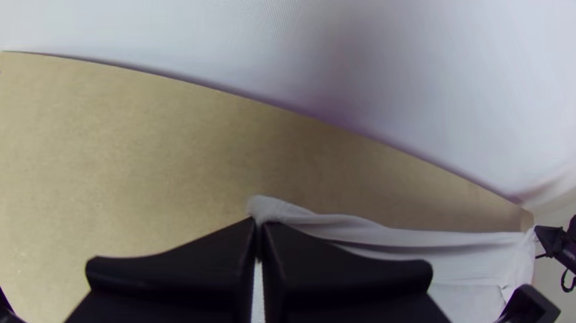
The distance from the camera to point (78, 198) is 10.6 centimeters.
The depth of point (213, 98) exceeds that of point (113, 211) by 5.0 centimeters.
Seen from the camera, point (70, 244) lies at a depth of 9.5 centimeters.
The camera is separated from point (442, 186) by 24.5 centimeters.
Measured in 3D, the distance from point (113, 211) to point (70, 244) is 3.7 centimeters.
In this image, the depth of point (101, 135) is roughly 12.4 centimeters.
distance from point (213, 98) to point (442, 186) is roughly 25.4 centimeters
